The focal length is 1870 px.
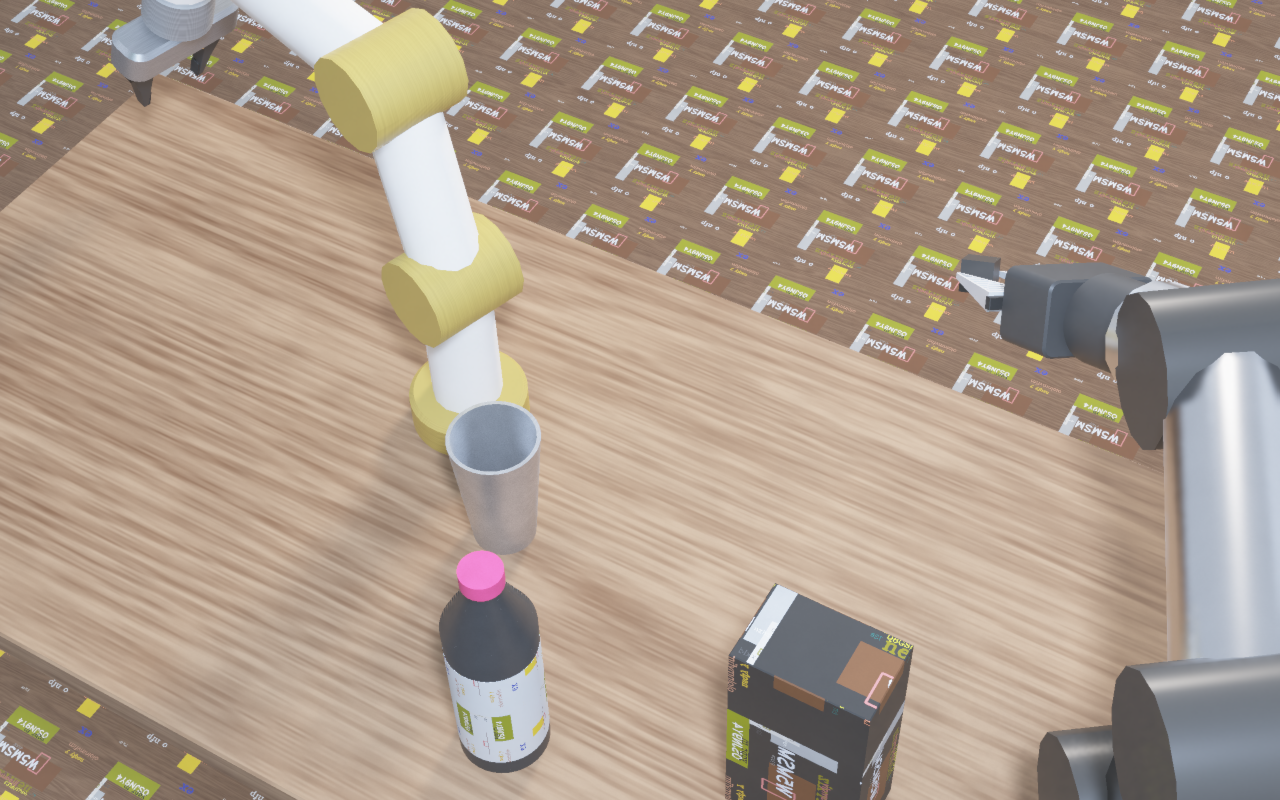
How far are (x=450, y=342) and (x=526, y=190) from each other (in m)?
1.682

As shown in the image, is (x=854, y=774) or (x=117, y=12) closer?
(x=854, y=774)

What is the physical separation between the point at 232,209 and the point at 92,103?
1.690 m

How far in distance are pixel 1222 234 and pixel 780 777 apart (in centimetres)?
199.2

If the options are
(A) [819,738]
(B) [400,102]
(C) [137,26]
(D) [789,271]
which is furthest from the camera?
(D) [789,271]

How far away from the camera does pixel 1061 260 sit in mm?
2932

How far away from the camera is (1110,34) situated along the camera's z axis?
3.291m

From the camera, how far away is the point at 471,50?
3303mm

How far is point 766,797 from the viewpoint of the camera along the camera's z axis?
1254 millimetres

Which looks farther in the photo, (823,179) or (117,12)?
(117,12)

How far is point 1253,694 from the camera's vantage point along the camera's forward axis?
0.909m

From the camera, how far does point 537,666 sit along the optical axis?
4.063 ft

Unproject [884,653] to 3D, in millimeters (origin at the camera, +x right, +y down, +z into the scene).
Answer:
(150, 156, 1147)

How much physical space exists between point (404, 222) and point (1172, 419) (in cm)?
55.6

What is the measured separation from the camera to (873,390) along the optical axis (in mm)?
1526

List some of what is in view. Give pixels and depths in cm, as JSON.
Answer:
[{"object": "box", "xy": [813, 704], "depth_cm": 113.7}, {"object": "bottle", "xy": [495, 667], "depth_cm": 120.2}]

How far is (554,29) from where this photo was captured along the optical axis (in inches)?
131.33

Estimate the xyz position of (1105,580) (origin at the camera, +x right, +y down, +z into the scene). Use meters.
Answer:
(0.349, 0.135, 1.399)
